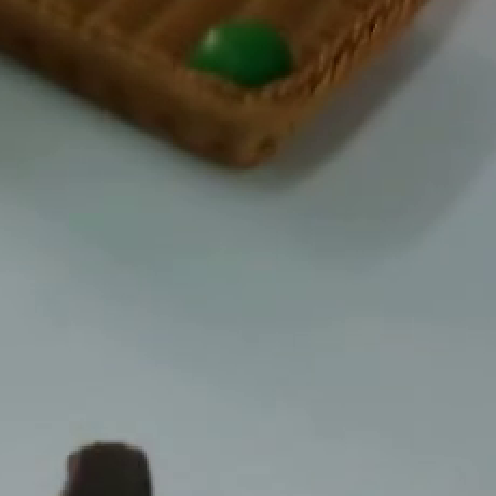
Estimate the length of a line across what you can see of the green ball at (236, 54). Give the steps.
Actual span ~ 3.9 cm
Endpoints: (190, 54), (290, 54)
Span in pixels = 290 - 190 = 100 px
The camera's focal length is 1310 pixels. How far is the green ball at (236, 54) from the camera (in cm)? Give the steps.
Depth = focal length * actual span / span in pixels = 1310 * 3.9 / 100 = 51.1 cm
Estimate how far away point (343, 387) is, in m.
0.470
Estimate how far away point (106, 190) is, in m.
0.538
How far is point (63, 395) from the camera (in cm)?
47.0
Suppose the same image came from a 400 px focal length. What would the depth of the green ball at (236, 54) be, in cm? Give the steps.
Depth = focal length * actual span / span in pixels = 400 * 3.9 / 100 = 15.6 cm
